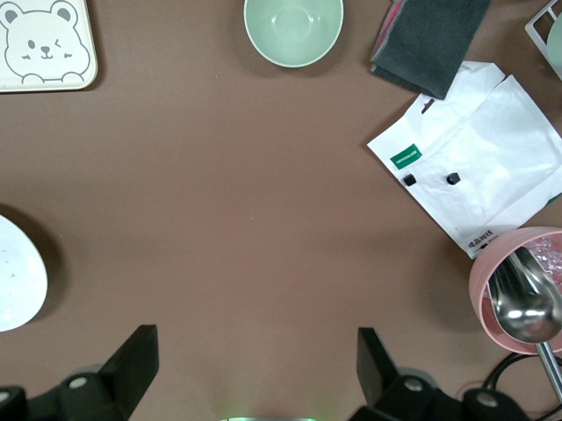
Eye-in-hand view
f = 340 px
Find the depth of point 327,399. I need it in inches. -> about 25.4 in
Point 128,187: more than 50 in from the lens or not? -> no
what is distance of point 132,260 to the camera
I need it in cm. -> about 55.9 cm
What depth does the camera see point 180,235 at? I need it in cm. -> about 54.6 cm
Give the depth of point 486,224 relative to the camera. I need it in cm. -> about 53.1 cm
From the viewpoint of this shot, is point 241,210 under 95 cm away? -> yes
